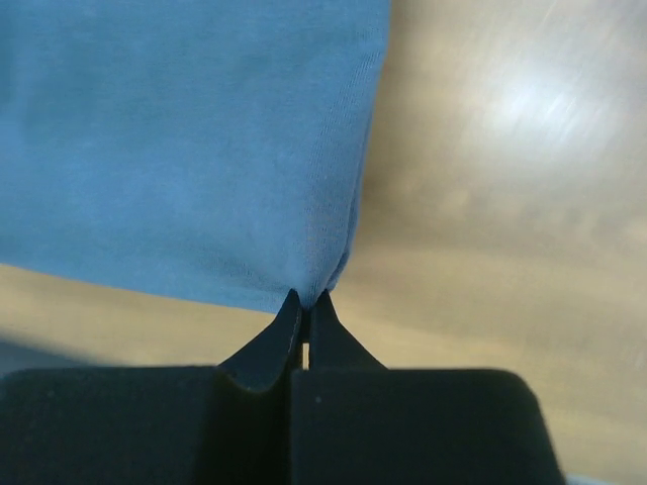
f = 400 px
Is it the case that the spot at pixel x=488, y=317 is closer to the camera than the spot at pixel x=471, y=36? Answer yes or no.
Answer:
no
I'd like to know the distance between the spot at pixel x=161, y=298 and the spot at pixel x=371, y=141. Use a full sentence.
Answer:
The vector from the spot at pixel x=161, y=298 to the spot at pixel x=371, y=141 has a length of 0.150 m.
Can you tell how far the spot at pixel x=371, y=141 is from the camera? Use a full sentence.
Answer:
From the lens, the spot at pixel x=371, y=141 is about 0.140 m away.
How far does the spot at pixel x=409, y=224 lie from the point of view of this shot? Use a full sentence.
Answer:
Looking through the camera, the spot at pixel x=409, y=224 is about 0.160 m away.
